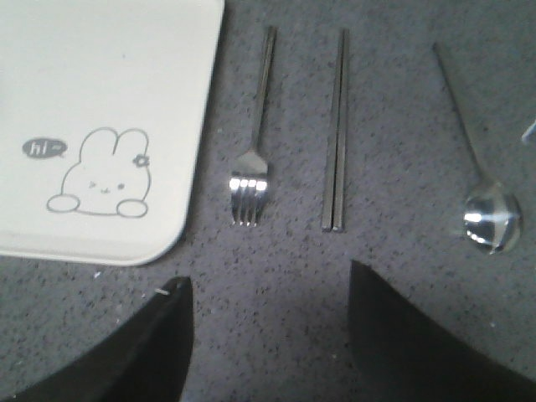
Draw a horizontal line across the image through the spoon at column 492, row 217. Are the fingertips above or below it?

below

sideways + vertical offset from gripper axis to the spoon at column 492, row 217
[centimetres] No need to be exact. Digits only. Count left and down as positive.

(-14, 4)

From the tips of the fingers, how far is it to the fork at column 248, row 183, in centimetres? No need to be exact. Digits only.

17

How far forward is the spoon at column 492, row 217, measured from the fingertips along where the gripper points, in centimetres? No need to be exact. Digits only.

15

